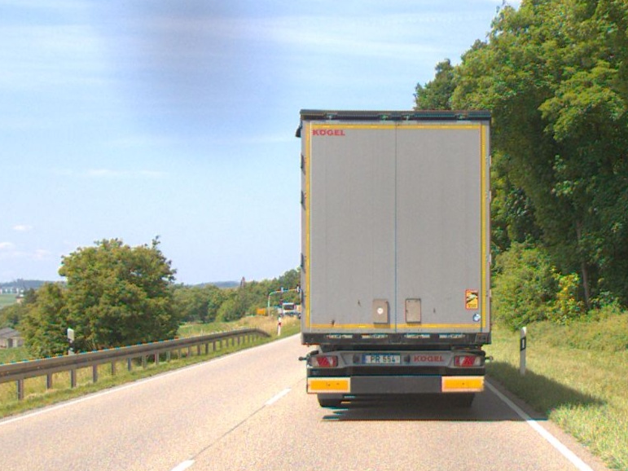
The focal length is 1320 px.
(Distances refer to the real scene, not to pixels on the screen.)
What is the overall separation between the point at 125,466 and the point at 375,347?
7.81m

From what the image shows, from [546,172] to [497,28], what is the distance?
19.6ft

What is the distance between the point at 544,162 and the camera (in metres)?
53.8

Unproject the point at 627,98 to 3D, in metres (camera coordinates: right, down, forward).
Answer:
(9.86, -4.14, 40.92)

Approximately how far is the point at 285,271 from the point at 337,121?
1965mm

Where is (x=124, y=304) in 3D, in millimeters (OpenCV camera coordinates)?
(-6240, 2185, 44167)

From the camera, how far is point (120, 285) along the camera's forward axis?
4427 cm

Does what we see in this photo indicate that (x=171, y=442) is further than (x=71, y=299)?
No

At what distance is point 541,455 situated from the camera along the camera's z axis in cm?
1345

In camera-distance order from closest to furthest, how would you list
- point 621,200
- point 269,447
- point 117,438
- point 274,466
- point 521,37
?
1. point 274,466
2. point 269,447
3. point 117,438
4. point 621,200
5. point 521,37

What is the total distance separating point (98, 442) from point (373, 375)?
3.86 metres

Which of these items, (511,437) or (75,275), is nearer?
(511,437)

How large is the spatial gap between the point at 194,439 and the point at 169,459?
1910 mm

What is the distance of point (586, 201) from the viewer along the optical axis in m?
51.3

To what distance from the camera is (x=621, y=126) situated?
4839 centimetres

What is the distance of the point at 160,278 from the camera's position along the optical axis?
4663 centimetres

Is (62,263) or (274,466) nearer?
(274,466)

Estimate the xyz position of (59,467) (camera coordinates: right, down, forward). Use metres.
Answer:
(-2.56, 2.23, 13.43)

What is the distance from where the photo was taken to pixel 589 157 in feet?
164

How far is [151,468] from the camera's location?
12.7 metres

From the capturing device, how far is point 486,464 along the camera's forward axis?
1263 centimetres

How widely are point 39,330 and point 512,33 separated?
21758mm

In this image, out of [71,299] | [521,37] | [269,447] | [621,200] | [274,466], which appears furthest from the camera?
[521,37]
